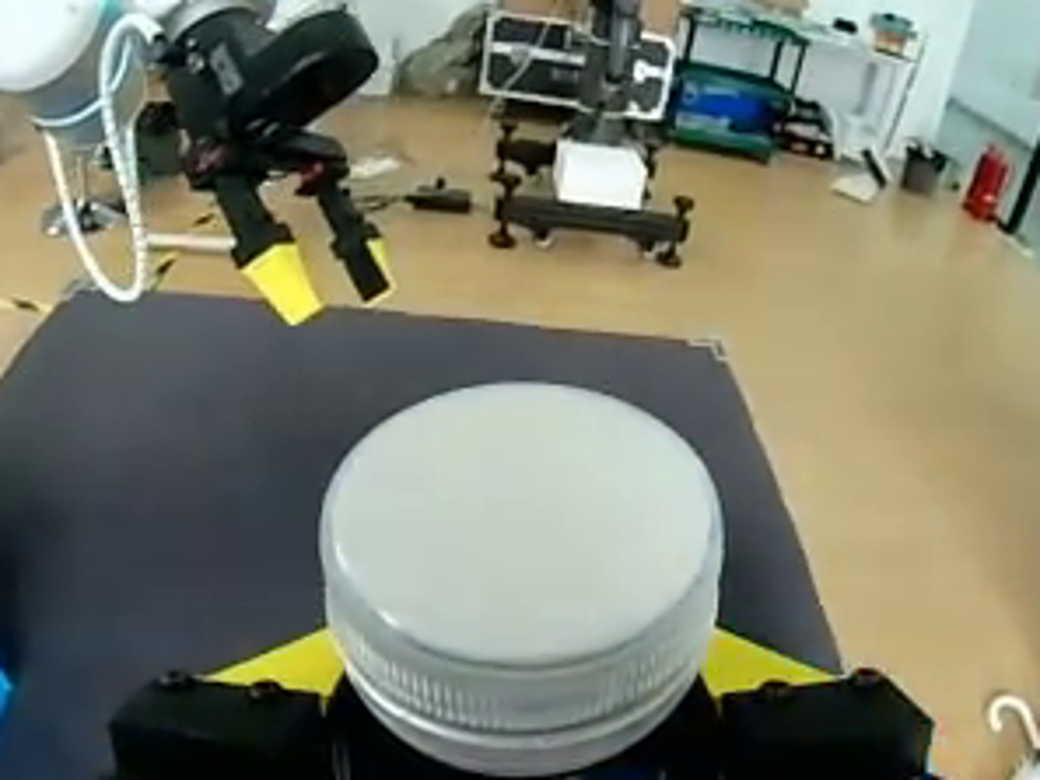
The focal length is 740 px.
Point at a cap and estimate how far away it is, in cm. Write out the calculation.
Position in the image: (520, 536)
Edges: (327, 580), (716, 580)
Size in the image = 716 - 327 = 389 px
Real size ~ 4.2 cm
Distance from the camera = focal length * real size / size in the image = 740 * 4.2 / 389 = 8.0 cm
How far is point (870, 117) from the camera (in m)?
4.172
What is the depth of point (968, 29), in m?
3.938
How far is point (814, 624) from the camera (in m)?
0.478
